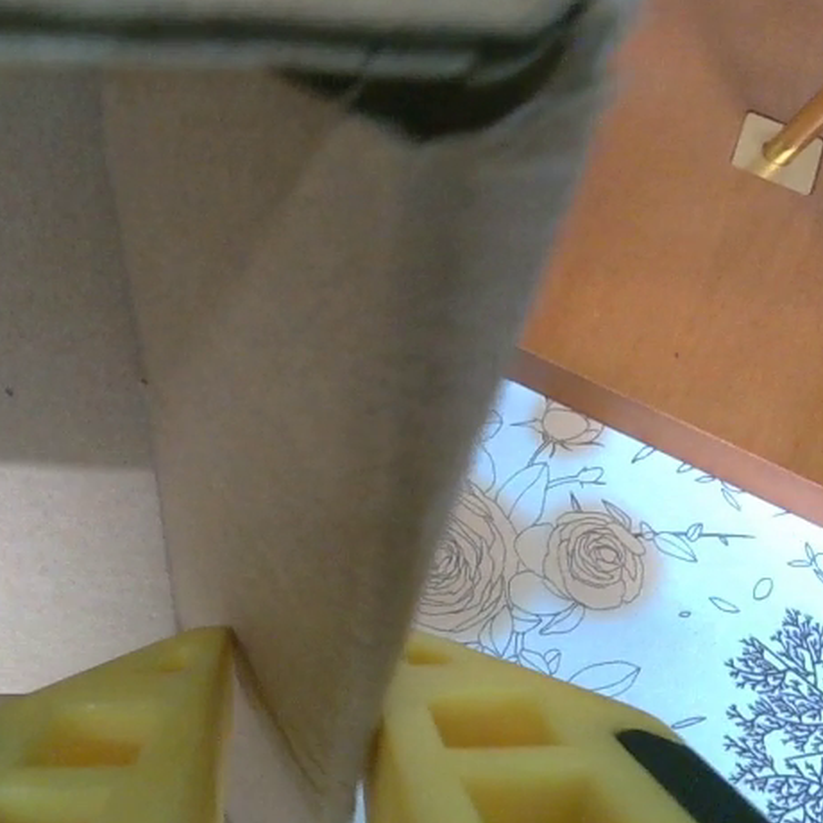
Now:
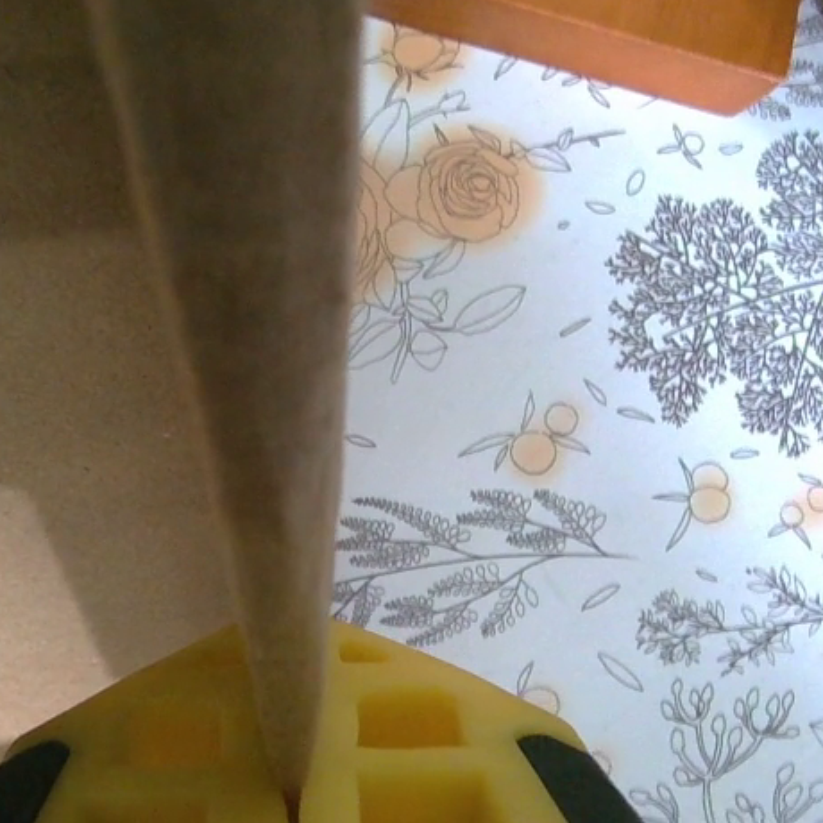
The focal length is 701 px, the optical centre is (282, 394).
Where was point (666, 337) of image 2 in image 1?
[789, 760]
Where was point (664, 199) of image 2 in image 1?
[792, 612]
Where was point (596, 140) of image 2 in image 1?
[725, 539]
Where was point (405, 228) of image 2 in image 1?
[529, 580]
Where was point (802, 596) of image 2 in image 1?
out of view
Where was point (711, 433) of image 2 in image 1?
out of view
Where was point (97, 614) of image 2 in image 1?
out of view
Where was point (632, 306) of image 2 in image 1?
[752, 716]
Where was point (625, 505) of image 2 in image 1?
out of view
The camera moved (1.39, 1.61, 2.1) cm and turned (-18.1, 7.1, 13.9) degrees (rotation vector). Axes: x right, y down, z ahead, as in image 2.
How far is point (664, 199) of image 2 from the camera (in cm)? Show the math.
In image 1: (792, 612)
Lens distortion: too large to triangulate
Depth by eye: about 18.0 cm
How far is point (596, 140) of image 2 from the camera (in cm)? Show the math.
In image 1: (725, 539)
Lens distortion: small
Without the rotation = (725, 539) rotated by (18.1, -7.1, -13.9) degrees = (609, 221)
Shift in y = 221 - 140 = 81 px
Pixels from centre = 221 - 394 = -173 px
Depth = (focal length * move down - pixels from centre * move ahead) / shift = (701 * 1.61 - (-173) * 2.1) / 81 = (1128.61 - (-363.3)) / 81 = 1491.91 / 81 = 18.4 cm
